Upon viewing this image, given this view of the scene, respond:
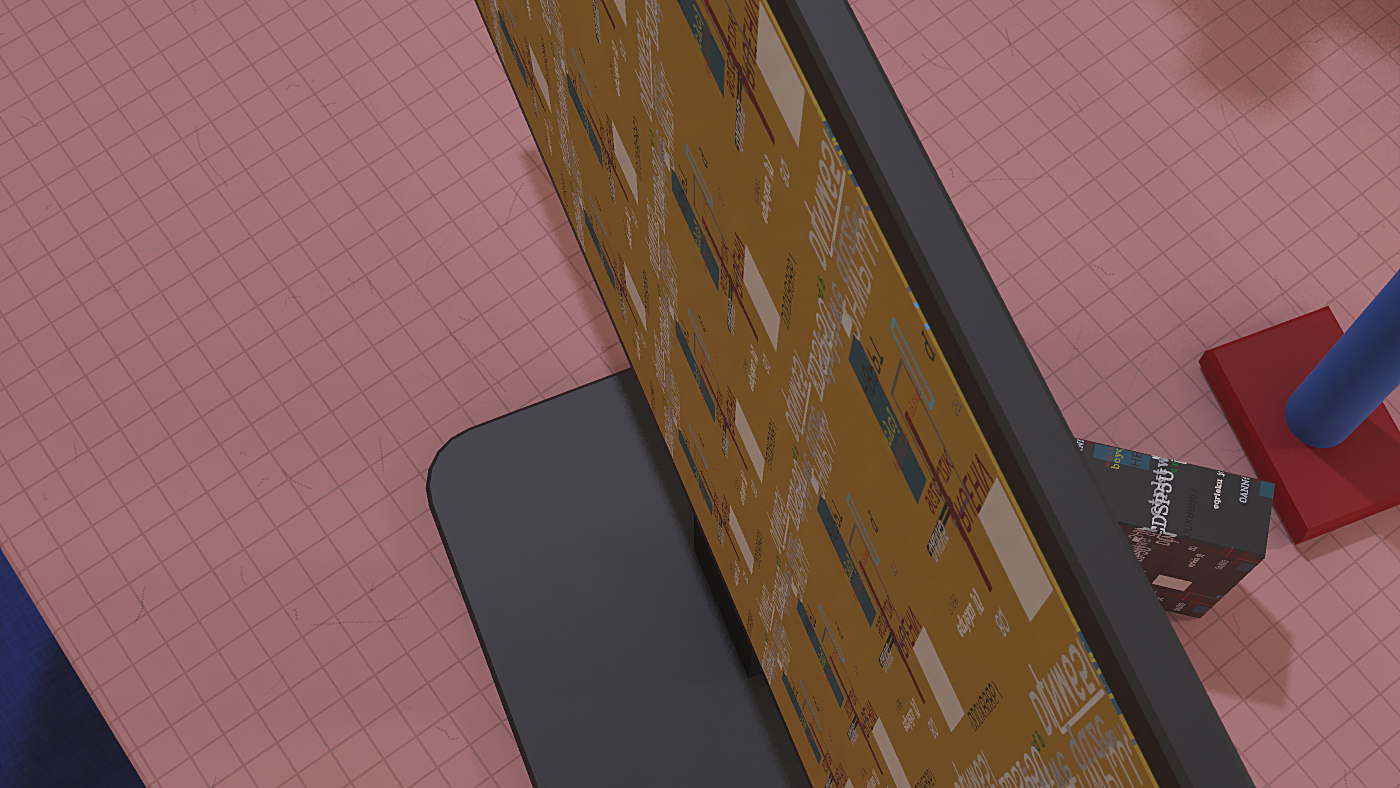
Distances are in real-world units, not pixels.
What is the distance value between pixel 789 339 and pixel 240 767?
16.74 inches

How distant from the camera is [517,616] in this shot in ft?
2.229

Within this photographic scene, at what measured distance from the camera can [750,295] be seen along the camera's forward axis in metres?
0.340

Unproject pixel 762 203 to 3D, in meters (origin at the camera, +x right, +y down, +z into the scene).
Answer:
(0.011, -0.033, 0.300)

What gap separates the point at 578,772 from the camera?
658mm

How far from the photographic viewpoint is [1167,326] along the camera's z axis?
28.98 inches

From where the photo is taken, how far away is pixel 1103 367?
28.71 inches

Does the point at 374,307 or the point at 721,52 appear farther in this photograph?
the point at 374,307

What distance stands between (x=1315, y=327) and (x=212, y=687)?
1.520 feet

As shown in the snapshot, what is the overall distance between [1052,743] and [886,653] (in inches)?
3.65

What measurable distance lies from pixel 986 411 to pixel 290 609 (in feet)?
1.688

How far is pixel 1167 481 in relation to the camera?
0.620 m

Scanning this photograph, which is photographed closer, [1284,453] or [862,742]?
[862,742]

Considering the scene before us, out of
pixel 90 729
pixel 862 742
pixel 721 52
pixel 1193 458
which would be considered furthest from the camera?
pixel 90 729

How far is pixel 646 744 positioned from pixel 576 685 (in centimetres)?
3.5

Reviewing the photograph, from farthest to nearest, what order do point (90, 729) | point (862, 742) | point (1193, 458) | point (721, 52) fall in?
point (90, 729) → point (1193, 458) → point (862, 742) → point (721, 52)

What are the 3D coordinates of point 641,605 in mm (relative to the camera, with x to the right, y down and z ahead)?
(-23, 82, 681)

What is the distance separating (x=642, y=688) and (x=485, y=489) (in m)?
0.102

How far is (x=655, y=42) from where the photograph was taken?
0.339 metres

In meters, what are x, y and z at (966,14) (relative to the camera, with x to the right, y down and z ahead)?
(0.120, -0.171, 0.792)

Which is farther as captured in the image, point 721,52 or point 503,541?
point 503,541

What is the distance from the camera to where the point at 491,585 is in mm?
684

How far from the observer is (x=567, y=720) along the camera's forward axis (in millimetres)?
665
